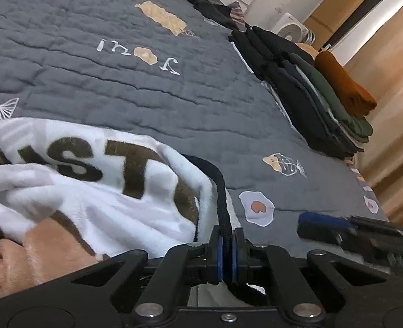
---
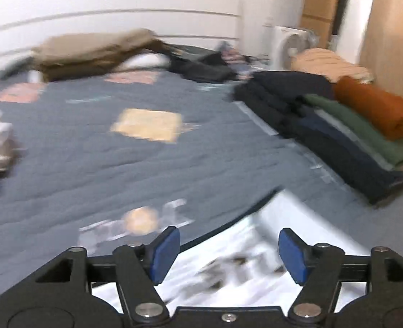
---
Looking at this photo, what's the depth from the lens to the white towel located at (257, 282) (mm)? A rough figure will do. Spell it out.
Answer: Three hundred sixty-five millimetres
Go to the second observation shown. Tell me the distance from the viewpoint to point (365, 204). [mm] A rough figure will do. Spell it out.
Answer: Five hundred thirty-eight millimetres
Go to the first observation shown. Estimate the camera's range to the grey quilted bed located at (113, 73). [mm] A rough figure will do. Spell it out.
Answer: Four hundred thirty-two millimetres
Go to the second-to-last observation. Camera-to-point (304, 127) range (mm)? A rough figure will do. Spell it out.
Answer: Seven hundred forty-eight millimetres
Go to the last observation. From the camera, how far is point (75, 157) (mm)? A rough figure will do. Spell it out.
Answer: Six hundred twenty-one millimetres
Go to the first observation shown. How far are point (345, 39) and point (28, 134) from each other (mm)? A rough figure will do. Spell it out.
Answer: Two thousand one hundred seventy-five millimetres
